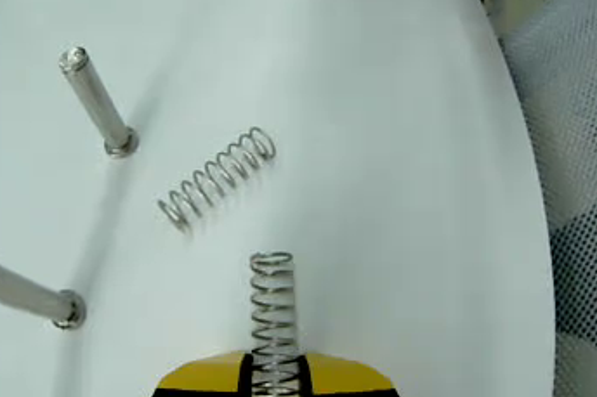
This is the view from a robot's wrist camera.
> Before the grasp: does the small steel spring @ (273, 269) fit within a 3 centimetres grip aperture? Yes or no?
yes
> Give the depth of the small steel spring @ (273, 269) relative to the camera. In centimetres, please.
14
